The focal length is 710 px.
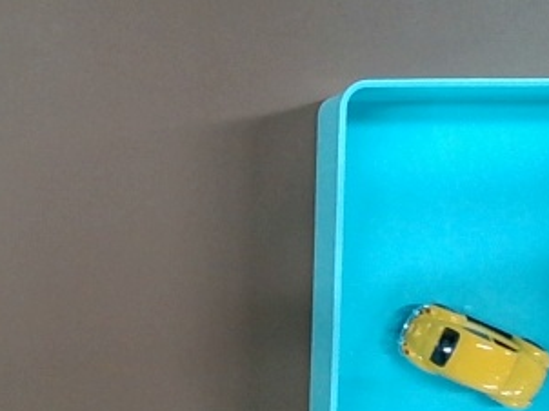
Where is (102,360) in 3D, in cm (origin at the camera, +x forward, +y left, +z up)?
(49.2, 12.3, -11.2)

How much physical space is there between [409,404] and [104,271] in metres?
0.244

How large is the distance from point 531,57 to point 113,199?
0.991 feet

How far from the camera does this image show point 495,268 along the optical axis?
1.728 ft

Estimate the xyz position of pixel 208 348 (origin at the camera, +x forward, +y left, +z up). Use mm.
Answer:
(503, 48, -103)

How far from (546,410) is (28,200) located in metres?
0.407

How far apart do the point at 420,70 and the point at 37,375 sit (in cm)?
34.4

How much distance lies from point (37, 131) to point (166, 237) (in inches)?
4.51

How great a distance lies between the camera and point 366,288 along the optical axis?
0.514 metres

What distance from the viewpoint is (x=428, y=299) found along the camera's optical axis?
52.2 cm

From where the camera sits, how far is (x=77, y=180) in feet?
1.549

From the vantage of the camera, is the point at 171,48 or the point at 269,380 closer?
the point at 171,48

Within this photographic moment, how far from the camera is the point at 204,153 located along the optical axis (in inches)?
19.04

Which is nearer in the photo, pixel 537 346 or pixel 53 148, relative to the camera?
pixel 53 148

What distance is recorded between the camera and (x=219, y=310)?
0.500m

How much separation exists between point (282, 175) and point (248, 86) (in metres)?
0.066

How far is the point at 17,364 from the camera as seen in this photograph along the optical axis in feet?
1.581

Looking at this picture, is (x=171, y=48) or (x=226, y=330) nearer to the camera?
(x=171, y=48)

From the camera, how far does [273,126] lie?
1.603 feet

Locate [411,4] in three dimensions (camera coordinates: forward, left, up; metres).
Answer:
(0.492, -0.090, 0.135)

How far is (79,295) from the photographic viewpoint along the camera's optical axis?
48.3cm
